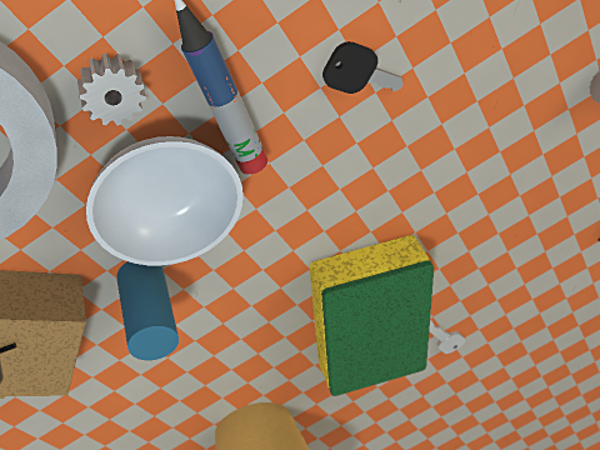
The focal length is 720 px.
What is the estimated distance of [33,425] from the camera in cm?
48.2

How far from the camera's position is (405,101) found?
397mm

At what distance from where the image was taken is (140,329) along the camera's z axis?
0.374 metres

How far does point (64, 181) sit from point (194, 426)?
0.820 feet

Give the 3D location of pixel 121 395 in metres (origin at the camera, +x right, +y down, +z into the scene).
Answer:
(-0.123, 0.118, 0.489)

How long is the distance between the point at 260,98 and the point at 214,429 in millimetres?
289

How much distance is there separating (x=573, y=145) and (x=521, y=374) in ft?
0.800

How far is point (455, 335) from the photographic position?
553mm

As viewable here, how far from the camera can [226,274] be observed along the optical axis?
44.2 centimetres

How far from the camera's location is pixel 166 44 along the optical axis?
1.090 ft

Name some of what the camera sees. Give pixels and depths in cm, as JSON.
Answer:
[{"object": "marker", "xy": [220, 91], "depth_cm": 33.9}, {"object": "bowl", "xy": [164, 201], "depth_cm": 38.6}, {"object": "box", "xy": [35, 329], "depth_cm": 37.1}, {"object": "cylinder", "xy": [146, 311], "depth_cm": 38.1}, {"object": "gear", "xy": [111, 89], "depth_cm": 32.2}, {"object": "sponge", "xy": [373, 314], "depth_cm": 46.0}]

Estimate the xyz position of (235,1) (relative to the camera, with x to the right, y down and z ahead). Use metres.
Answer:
(-0.030, -0.102, 0.329)

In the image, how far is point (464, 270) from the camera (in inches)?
20.04

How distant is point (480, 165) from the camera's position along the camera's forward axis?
44.6 centimetres
